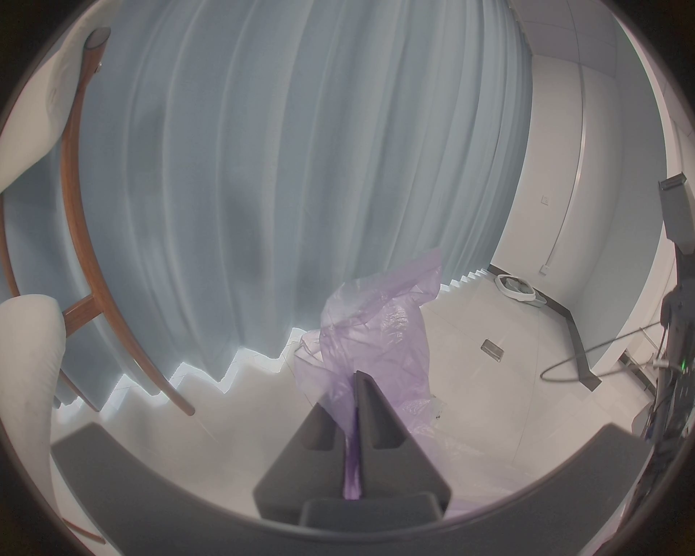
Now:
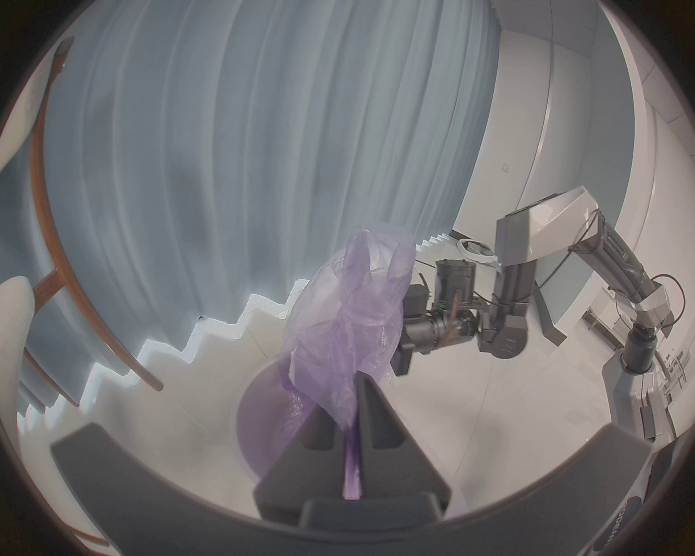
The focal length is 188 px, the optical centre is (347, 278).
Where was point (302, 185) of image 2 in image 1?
[355, 225]
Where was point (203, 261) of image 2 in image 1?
[252, 297]
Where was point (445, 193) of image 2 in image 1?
[486, 228]
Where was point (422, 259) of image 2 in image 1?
[459, 295]
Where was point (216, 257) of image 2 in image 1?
[267, 295]
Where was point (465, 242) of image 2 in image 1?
[503, 278]
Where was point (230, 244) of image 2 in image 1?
[281, 281]
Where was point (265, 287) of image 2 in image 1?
[308, 322]
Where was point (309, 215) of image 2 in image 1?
[359, 253]
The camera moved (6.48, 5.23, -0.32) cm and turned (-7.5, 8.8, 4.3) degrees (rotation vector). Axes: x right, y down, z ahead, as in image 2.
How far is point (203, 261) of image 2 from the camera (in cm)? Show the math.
Match in image 1: (252, 297)
Lens distortion: too large to triangulate
Depth ≈ 39.2 cm
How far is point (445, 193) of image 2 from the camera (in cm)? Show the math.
Match in image 1: (486, 228)
Lens distortion: too large to triangulate
Depth ≈ 127.3 cm
